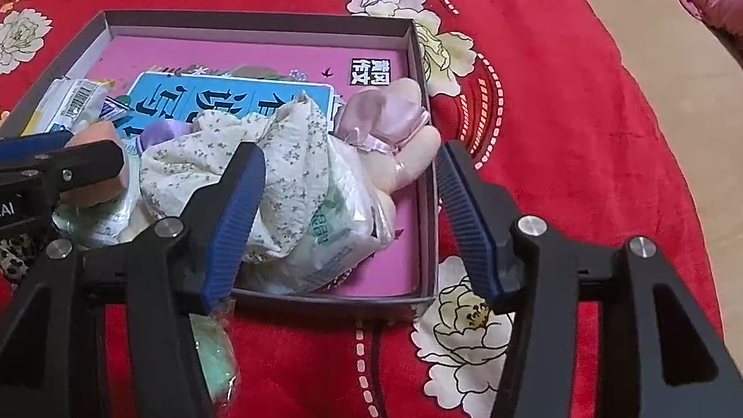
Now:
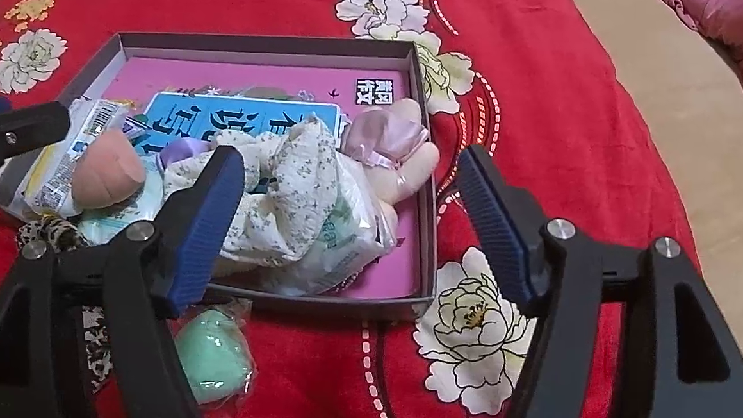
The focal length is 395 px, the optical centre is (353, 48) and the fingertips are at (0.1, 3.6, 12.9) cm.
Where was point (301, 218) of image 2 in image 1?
[288, 210]
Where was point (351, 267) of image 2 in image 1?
[344, 264]
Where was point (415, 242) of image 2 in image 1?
[414, 235]
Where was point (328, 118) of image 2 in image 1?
[320, 99]
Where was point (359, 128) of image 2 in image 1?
[353, 109]
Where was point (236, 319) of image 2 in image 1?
[218, 319]
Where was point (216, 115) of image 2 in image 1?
[202, 96]
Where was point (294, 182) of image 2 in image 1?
[281, 169]
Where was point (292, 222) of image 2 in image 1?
[278, 214]
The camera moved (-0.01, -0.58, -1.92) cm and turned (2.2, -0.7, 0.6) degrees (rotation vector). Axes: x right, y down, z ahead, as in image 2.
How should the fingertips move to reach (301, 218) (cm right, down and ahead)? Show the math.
In image 1: (288, 210)
Lens distortion: too large to triangulate
Depth ~ 15.5 cm
Right of the camera ~ -2.2 cm
Down from the camera ~ 7.2 cm
From the fingertips = (right, down, depth) - fingertips = (-2.2, 7.2, 15.5) - (0.1, 3.6, 12.9) = (-2.3, 3.6, 2.6) cm
If I closed now, would that point be between the fingertips? no
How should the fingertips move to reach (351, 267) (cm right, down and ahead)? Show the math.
In image 1: (344, 264)
Lens distortion: too large to triangulate
Depth ~ 16.0 cm
Right of the camera ~ -0.1 cm
Down from the camera ~ 10.0 cm
From the fingertips = (right, down, depth) - fingertips = (-0.1, 10.0, 16.0) - (0.1, 3.6, 12.9) = (-0.2, 6.4, 3.1) cm
If I closed now, would that point be between the fingertips? no
